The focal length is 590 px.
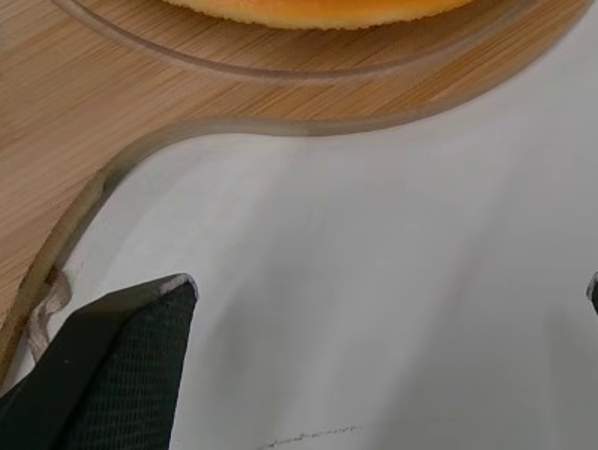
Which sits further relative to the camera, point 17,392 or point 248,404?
point 248,404

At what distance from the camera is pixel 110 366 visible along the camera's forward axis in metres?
0.069

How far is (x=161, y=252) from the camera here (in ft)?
0.469

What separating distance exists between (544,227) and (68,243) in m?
0.116

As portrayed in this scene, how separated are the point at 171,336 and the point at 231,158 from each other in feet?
0.210

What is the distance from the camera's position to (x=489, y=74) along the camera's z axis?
0.472 ft

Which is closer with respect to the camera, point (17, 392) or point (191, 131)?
point (17, 392)

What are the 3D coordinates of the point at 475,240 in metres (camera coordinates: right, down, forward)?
(0.044, 0.004, 0.144)

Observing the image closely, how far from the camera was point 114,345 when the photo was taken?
0.072 metres

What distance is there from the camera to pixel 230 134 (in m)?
0.147

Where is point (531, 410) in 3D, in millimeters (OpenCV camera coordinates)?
(54, 43, 131)

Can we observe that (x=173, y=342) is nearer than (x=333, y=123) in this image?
Yes

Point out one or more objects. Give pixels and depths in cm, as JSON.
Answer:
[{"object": "peel", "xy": [51, 161], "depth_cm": 13.6}]

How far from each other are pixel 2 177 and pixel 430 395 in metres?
0.108

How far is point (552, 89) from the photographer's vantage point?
0.156m

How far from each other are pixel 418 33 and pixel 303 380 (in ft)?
0.291

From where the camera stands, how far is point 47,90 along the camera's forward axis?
0.462 ft

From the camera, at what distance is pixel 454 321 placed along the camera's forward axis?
0.455 ft
